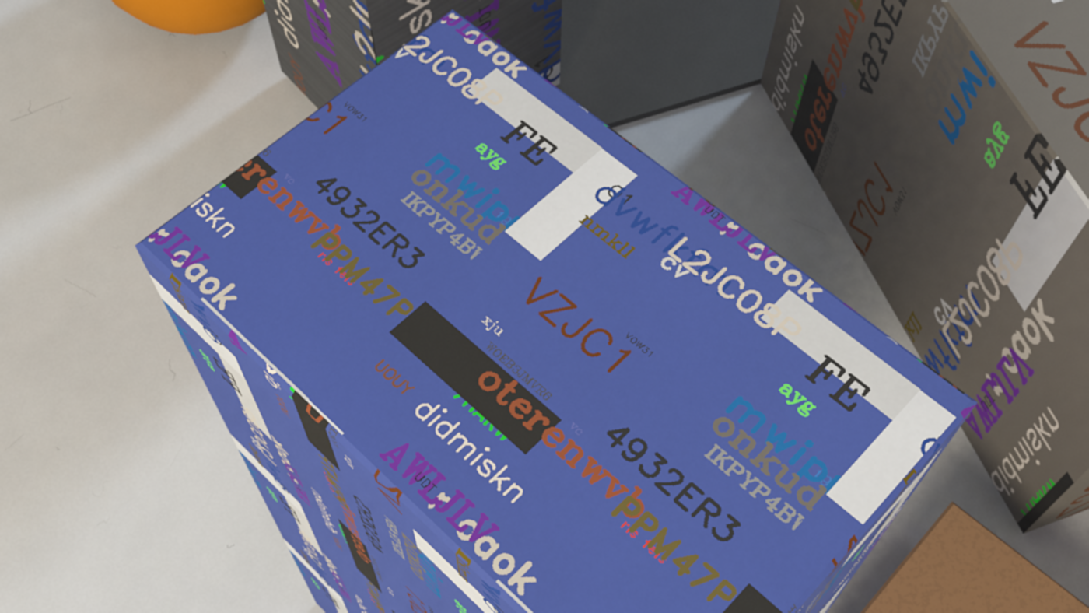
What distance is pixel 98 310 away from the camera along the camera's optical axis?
380 mm

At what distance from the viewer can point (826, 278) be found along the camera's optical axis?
38.8 centimetres

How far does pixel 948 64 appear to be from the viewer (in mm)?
311

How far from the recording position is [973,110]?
1.007ft

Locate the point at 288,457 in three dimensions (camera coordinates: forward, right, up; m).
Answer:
(0.206, -0.042, -0.025)

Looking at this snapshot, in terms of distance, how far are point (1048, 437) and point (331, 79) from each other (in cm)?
23.1

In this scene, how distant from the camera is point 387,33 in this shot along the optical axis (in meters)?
0.340

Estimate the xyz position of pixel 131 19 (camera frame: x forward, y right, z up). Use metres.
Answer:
(0.439, -0.146, 0.101)

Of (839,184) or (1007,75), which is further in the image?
(839,184)

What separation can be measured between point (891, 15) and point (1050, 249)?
0.079 meters

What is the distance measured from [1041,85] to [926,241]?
6.7 centimetres

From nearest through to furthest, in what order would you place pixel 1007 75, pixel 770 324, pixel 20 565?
pixel 770 324
pixel 1007 75
pixel 20 565

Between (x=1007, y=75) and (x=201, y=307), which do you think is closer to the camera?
(x=201, y=307)

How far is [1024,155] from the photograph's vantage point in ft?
0.957

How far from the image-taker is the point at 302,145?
7.47 inches

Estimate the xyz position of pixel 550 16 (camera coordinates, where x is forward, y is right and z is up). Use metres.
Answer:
(0.389, 0.002, 0.091)

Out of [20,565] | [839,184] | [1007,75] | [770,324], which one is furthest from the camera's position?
[839,184]

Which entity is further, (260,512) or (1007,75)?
(260,512)

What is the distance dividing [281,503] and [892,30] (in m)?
0.202

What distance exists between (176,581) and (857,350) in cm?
22.9

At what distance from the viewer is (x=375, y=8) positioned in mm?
329

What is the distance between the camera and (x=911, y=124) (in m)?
0.338

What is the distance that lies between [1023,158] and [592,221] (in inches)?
6.05
